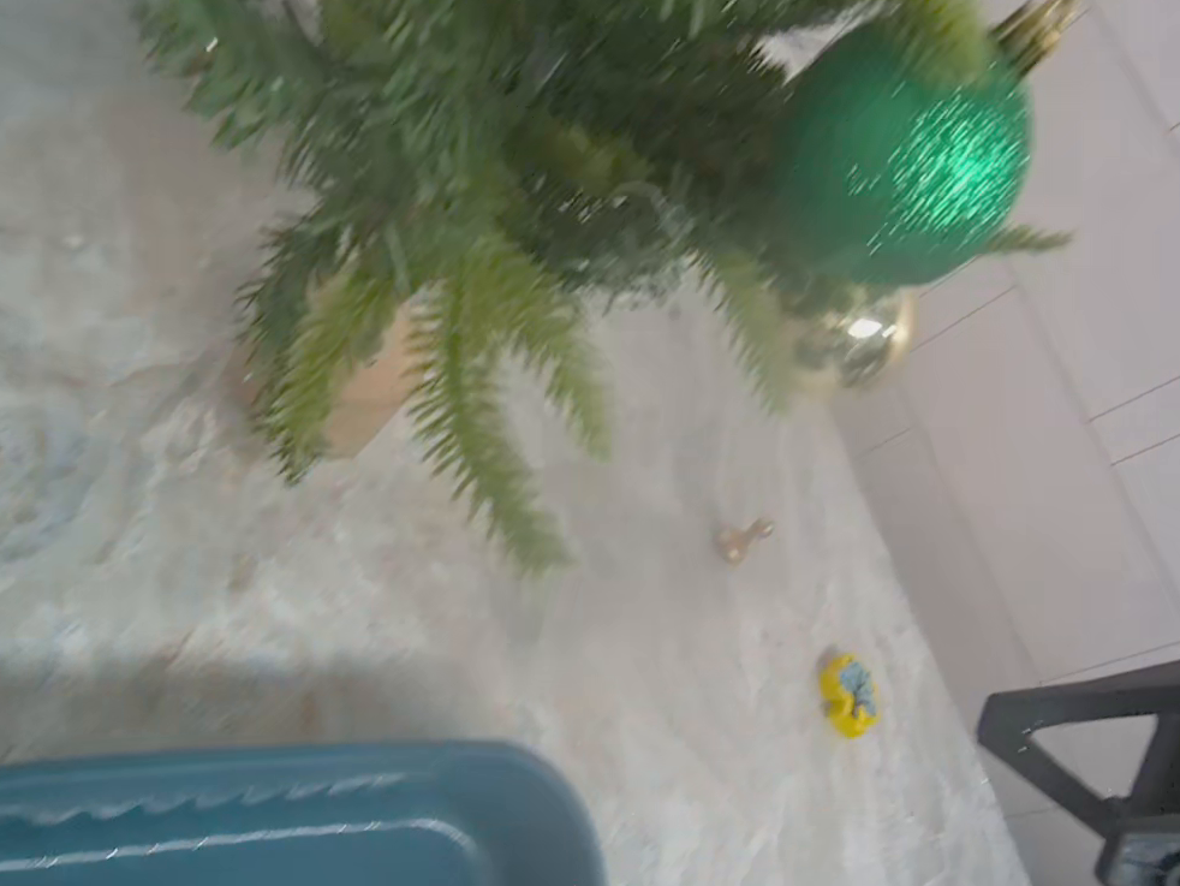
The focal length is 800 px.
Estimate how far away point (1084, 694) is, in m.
0.264
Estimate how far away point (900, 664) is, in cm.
64.1
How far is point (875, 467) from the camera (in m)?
0.771
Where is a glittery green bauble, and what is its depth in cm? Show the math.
Position in the image: (905, 152)
Endpoints: (781, 132), (1019, 190)
Size in pixels = √((1019 − 781)² + (190 − 132)²) = 245 px
True size ≈ 5.4 cm
Depth = focal length × true size / size in pixels = 800 × 5.4 / 245 = 17.6 cm
